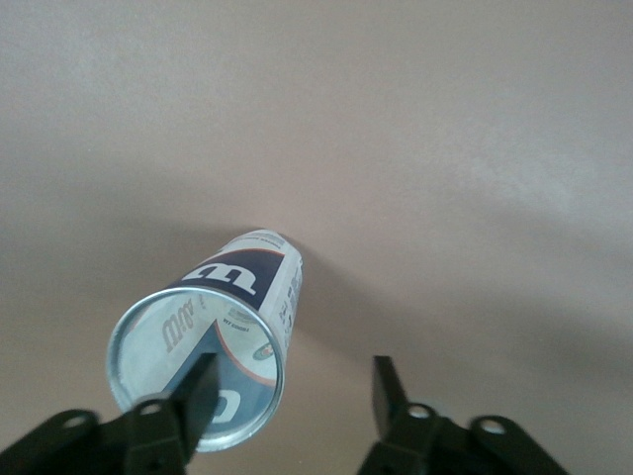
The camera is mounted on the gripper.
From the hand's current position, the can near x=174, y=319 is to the left.
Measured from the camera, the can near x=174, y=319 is 0.226 m away.
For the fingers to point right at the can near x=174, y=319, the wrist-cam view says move up.
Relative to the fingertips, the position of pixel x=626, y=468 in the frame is lower.
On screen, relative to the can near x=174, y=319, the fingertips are lower.
